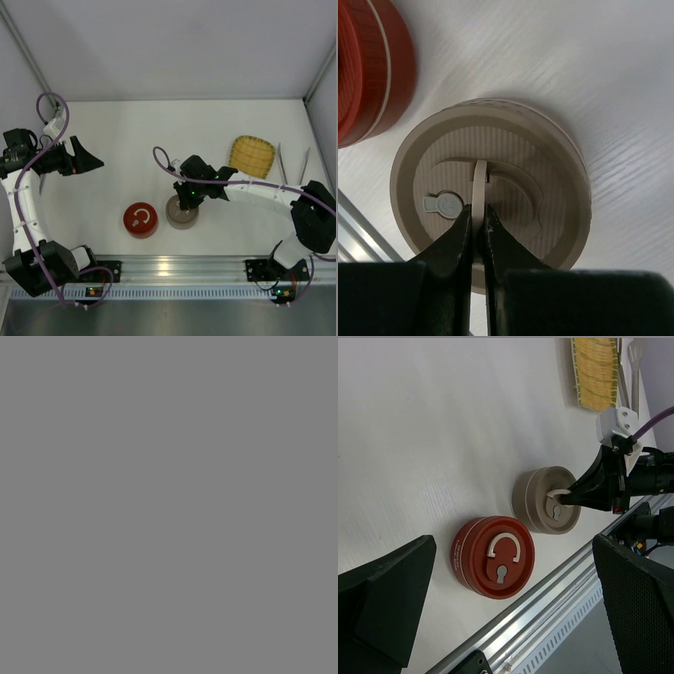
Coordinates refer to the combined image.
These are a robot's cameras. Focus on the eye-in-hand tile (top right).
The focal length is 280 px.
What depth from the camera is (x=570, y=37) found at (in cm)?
16.9

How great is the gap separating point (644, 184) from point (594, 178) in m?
0.031

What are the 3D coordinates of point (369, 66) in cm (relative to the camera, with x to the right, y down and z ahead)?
(-7.4, -5.5, 14.3)

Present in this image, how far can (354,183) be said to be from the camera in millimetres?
243

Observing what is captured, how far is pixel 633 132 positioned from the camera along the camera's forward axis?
17.8cm

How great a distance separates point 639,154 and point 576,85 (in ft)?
0.194

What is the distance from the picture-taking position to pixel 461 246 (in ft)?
0.286

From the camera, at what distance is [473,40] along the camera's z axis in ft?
0.595

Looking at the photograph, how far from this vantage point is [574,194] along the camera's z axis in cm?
14.1

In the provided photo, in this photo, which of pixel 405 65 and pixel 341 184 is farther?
pixel 341 184

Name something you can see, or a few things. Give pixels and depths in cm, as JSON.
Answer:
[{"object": "beige container", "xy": [542, 161], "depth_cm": 14.0}]

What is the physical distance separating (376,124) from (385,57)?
0.044 m

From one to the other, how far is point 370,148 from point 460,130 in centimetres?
12.7

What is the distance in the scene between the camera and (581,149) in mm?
188

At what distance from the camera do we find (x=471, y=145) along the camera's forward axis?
0.141 metres

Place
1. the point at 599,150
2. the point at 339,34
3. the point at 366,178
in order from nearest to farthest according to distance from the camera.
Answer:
the point at 339,34
the point at 599,150
the point at 366,178

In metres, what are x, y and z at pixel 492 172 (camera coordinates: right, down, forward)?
(-0.007, 0.002, 0.142)

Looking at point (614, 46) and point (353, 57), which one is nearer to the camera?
point (353, 57)
